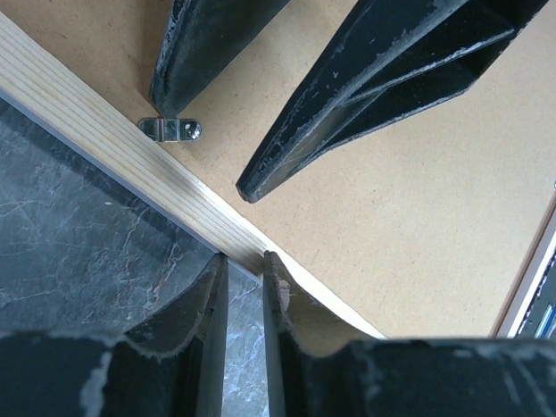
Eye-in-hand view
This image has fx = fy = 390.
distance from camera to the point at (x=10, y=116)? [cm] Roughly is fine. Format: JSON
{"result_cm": 11}

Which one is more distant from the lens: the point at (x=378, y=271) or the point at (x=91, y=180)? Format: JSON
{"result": "point at (x=378, y=271)"}

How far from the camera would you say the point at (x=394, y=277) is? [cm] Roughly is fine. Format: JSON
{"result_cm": 23}

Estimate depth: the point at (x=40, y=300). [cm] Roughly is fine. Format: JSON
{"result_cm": 12}

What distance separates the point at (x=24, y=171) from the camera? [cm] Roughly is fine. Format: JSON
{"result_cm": 11}

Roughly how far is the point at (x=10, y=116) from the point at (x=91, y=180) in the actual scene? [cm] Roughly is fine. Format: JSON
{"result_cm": 3}

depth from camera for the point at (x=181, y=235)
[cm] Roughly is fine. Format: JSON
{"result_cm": 15}

